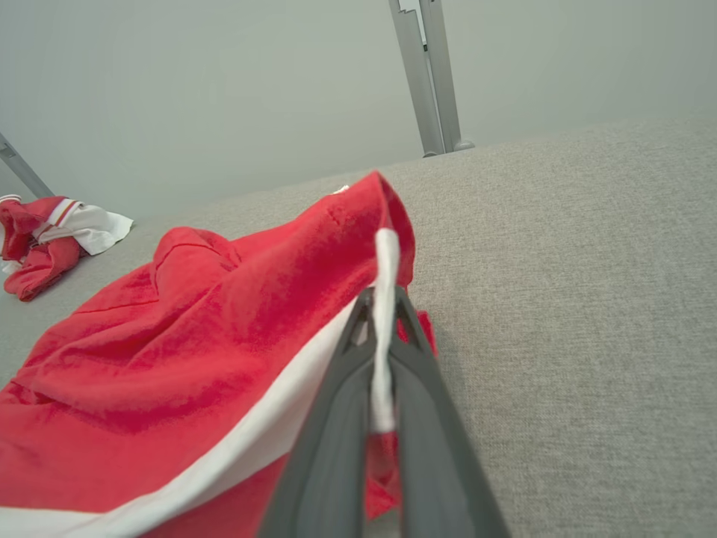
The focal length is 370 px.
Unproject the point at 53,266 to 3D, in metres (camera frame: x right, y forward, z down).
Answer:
(-0.332, 0.399, -0.003)

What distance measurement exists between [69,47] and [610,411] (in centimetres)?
91.5

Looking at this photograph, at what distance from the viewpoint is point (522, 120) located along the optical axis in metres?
0.566

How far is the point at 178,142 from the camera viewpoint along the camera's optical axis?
723mm

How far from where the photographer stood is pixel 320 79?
1.951 ft

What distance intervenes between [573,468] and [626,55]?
58.8 centimetres

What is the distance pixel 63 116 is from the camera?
2.418 feet

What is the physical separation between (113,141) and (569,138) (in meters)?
0.828

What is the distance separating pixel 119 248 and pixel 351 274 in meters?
0.397

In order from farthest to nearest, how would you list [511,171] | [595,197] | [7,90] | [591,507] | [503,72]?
[7,90], [503,72], [511,171], [595,197], [591,507]

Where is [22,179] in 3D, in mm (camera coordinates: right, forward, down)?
(-779, 843, -207)

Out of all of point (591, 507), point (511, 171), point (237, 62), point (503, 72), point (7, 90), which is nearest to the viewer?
point (591, 507)

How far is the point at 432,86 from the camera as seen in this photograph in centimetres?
56.1

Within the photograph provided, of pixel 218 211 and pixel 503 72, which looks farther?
pixel 503 72

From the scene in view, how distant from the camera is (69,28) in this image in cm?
62.2

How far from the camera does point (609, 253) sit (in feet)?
0.634

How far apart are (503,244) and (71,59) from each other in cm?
83.6

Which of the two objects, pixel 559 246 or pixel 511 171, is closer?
pixel 559 246

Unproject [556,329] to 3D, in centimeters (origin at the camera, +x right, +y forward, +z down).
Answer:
(9.2, 16.9, 2.8)

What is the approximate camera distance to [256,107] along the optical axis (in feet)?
2.121

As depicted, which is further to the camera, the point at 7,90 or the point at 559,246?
the point at 7,90

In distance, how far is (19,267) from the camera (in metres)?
0.445

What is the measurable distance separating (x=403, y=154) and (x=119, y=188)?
2.115ft
